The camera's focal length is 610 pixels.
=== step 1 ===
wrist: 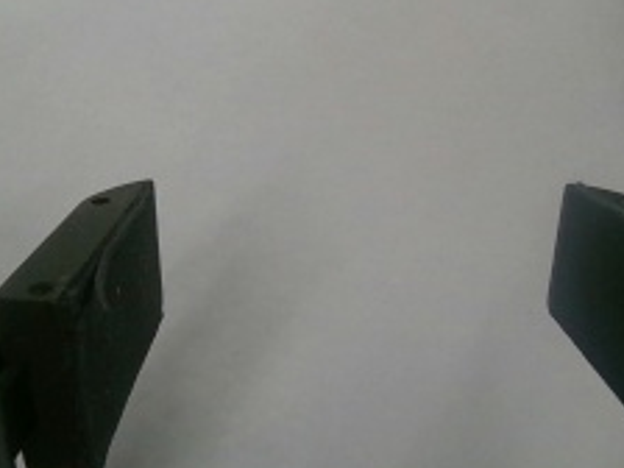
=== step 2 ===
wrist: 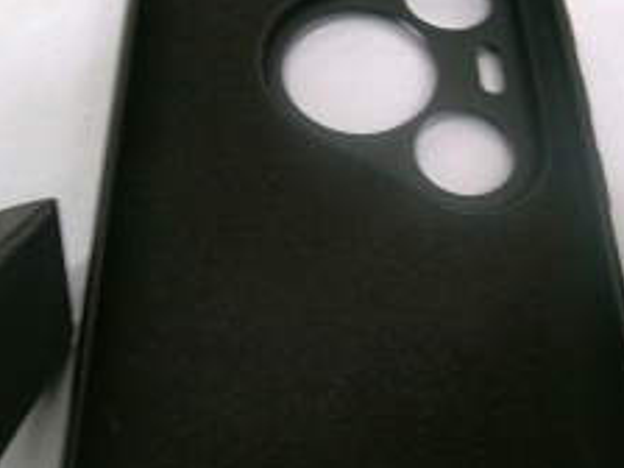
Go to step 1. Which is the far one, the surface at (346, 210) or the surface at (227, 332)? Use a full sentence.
Out of the surface at (346, 210) and the surface at (227, 332), the one further from the camera is the surface at (346, 210).
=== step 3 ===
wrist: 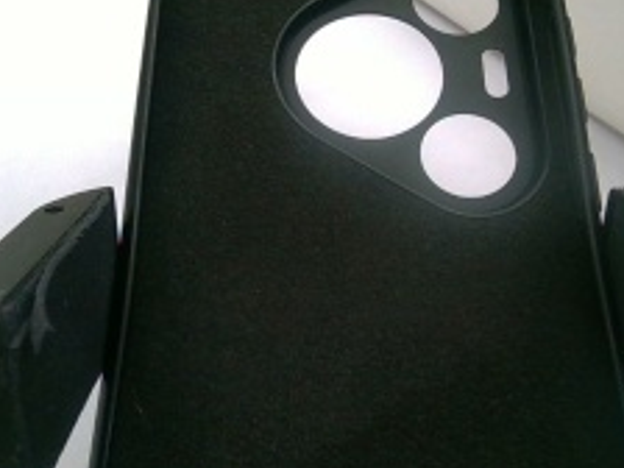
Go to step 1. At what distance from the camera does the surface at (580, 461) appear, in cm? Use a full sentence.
Seen from the camera, the surface at (580, 461) lies at a depth of 17.0 cm.
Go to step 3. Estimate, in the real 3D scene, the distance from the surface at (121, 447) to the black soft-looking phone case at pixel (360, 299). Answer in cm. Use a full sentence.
In the real scene, the surface at (121, 447) and the black soft-looking phone case at pixel (360, 299) are separated by 3.9 cm, point to point.
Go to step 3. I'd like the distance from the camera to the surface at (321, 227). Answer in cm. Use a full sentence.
Measured from the camera, the surface at (321, 227) is 9.4 cm away.
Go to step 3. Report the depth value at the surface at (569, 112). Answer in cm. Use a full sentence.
The z-distance from the camera to the surface at (569, 112) is 9.6 cm.
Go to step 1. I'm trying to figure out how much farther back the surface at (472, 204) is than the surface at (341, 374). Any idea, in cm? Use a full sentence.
With the surface at (341, 374) set to zero depth, the surface at (472, 204) sits at 4.2 cm.
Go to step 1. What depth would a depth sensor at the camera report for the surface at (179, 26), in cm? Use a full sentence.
The surface at (179, 26) has a depth from the camera of 18.7 cm.
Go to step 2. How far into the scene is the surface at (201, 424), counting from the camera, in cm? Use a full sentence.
The camera is separated from the surface at (201, 424) by 9.1 cm.
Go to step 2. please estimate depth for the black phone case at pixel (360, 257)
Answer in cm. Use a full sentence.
The range from the camera to the black phone case at pixel (360, 257) is 10.1 cm.
